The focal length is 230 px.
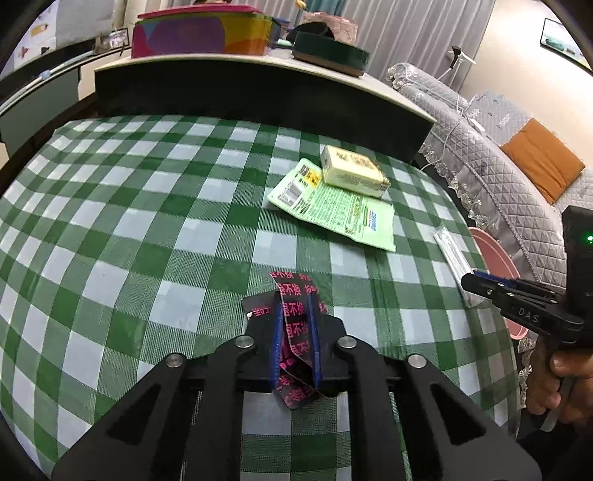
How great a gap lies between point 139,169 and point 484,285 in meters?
0.362

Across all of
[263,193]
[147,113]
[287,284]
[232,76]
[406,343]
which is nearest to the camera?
[287,284]

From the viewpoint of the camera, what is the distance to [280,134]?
11.28 inches

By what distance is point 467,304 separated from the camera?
18.4cm

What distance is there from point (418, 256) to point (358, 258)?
7.5cm

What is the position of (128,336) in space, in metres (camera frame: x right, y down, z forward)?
(-0.102, 0.057, 0.101)

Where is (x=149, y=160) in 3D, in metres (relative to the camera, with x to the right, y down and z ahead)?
(-0.161, -0.089, 0.200)

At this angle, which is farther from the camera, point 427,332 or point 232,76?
point 232,76

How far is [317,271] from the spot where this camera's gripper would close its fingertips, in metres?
0.043

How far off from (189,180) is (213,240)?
7.9 centimetres

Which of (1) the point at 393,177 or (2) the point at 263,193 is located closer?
(2) the point at 263,193

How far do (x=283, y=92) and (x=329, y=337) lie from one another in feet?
0.999

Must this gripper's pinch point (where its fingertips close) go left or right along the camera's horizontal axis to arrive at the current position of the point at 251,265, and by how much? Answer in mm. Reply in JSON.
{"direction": "left", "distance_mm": 31}

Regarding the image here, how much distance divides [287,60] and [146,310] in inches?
14.26

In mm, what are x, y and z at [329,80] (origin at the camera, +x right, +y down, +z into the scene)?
(44, -216, 250)

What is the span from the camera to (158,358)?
0.101m

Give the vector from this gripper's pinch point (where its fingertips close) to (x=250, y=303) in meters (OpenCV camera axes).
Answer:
(-0.028, 0.004, 0.005)

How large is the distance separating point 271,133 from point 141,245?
0.222 m

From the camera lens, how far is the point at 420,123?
0.940ft

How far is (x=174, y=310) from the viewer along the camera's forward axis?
0.399ft

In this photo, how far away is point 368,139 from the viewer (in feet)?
1.037

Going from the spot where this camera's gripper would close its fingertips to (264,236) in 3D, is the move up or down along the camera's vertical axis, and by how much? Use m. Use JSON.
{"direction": "up", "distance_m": 0.038}

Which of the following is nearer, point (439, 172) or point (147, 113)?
point (147, 113)

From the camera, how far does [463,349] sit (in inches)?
5.87

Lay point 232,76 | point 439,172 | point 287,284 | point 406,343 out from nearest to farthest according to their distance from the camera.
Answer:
point 287,284 < point 406,343 < point 232,76 < point 439,172

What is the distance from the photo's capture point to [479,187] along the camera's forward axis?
2.088 ft

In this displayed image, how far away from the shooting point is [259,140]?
267 mm
